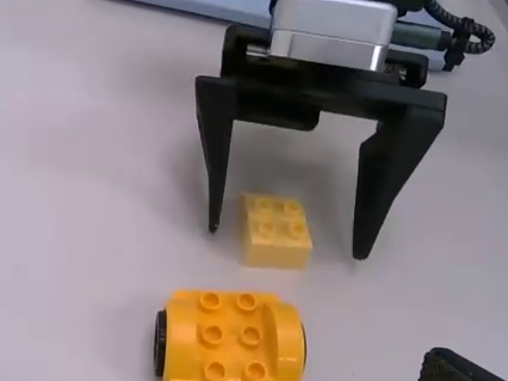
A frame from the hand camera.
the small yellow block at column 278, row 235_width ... 0.033 meters.
